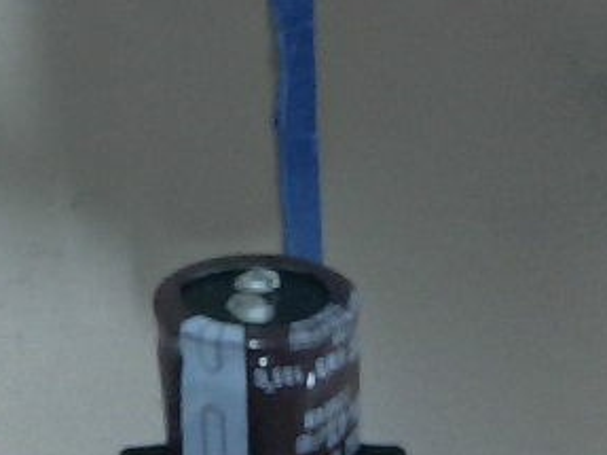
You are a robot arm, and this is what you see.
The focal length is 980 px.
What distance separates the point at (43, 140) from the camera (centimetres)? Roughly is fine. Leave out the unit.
20

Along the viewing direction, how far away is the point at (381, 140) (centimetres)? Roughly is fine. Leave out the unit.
21

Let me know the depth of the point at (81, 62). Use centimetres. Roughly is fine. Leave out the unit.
20

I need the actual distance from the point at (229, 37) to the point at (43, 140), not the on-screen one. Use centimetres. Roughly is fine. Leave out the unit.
4

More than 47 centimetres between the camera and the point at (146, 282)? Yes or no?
No

